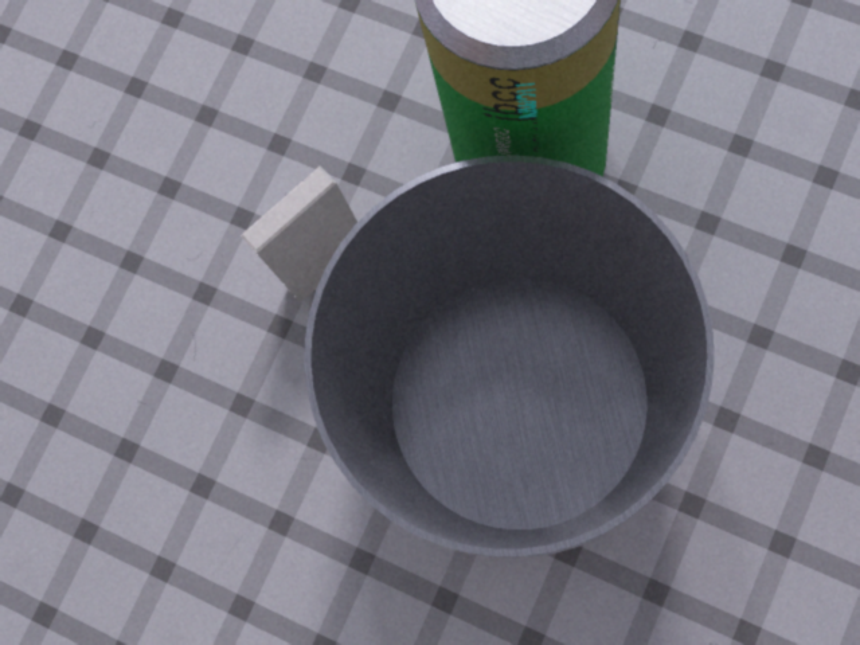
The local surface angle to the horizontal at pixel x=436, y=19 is 44°.
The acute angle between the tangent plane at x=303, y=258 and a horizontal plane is 90°.
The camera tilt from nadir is 15°.
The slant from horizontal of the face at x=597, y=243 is 83°.
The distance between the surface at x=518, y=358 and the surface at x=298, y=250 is 8 centimeters.
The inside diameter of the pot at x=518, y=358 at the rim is 10 centimeters.
